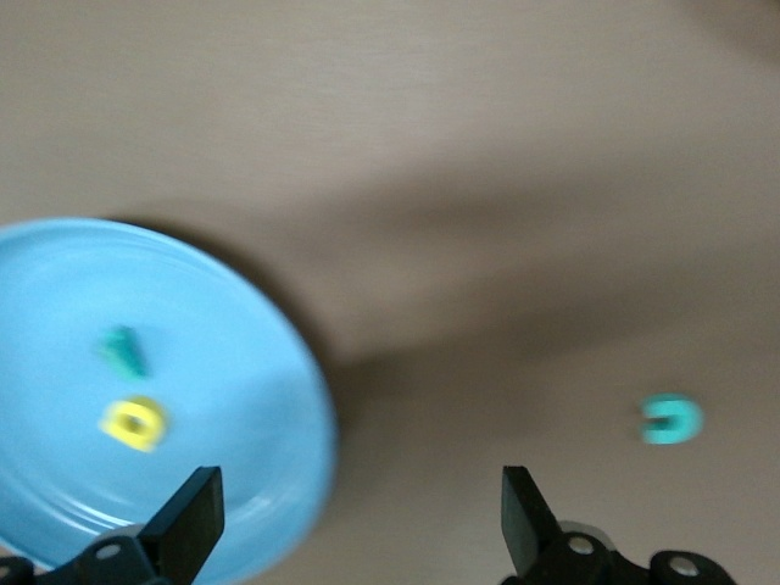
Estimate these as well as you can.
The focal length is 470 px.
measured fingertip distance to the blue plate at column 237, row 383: 0.09 m.
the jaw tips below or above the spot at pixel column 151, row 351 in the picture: Below.
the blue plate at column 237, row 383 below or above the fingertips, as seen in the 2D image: Above.
